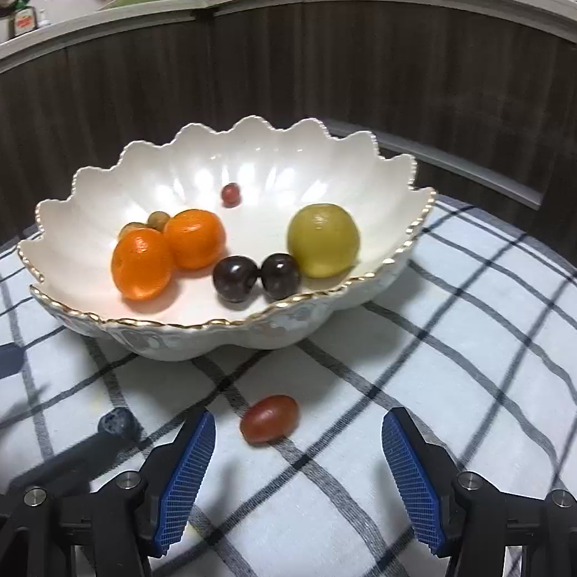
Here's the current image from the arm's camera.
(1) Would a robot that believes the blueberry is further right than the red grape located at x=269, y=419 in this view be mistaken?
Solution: yes
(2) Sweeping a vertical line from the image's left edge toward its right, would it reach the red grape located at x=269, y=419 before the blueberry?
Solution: no
